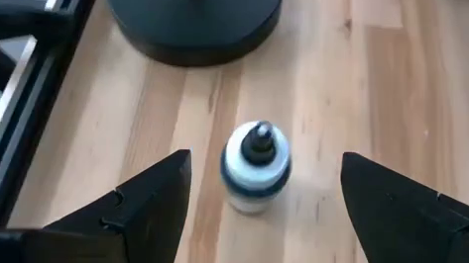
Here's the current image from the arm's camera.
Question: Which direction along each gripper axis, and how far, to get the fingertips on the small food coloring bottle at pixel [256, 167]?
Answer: 0.4 centimetres to the left, 2.1 centimetres down and 3.7 centimetres forward

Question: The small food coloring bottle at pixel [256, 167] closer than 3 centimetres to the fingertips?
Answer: nope

